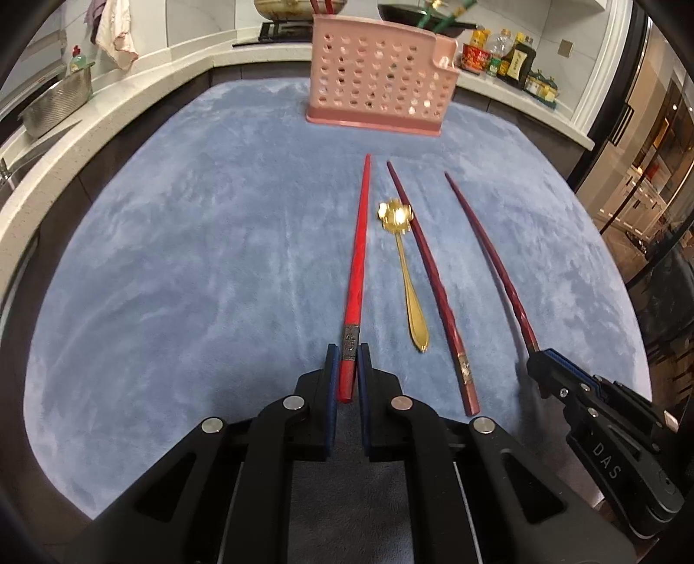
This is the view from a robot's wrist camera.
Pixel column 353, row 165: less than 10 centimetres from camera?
No.
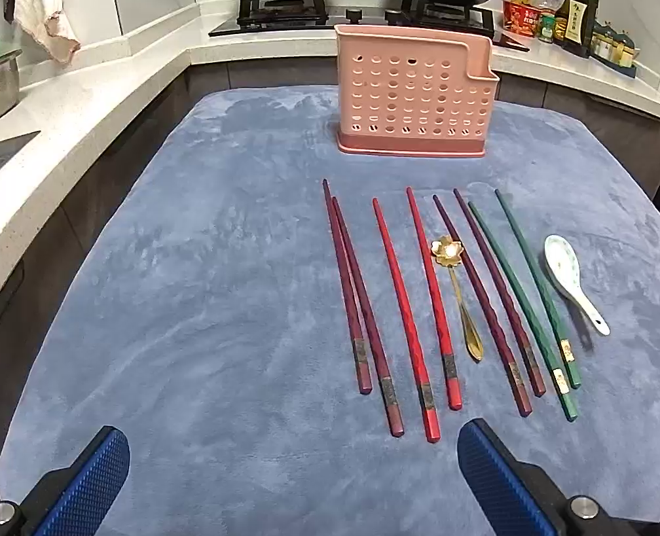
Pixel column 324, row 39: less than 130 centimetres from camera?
Yes.
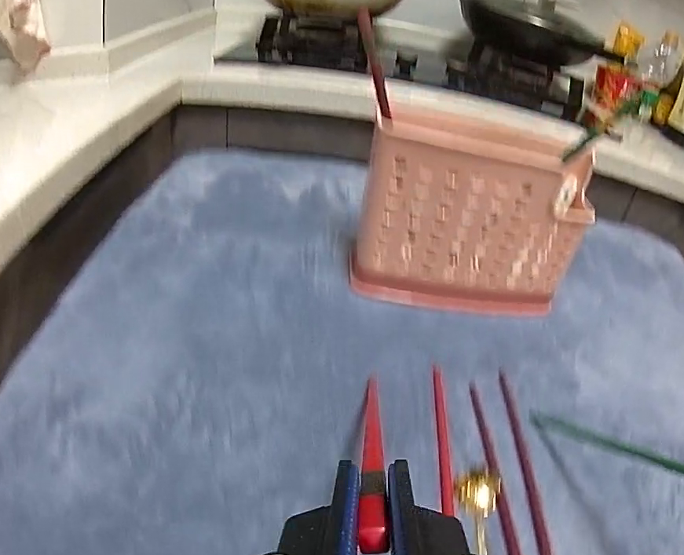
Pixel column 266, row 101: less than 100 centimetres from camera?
Yes.
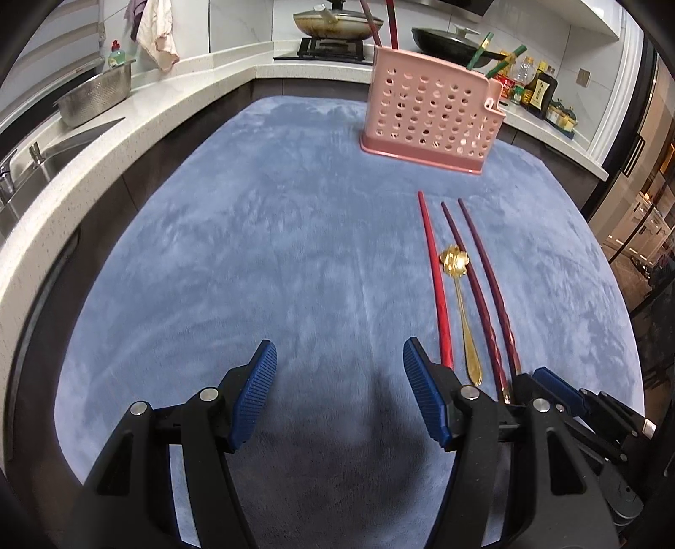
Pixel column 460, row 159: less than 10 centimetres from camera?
No.
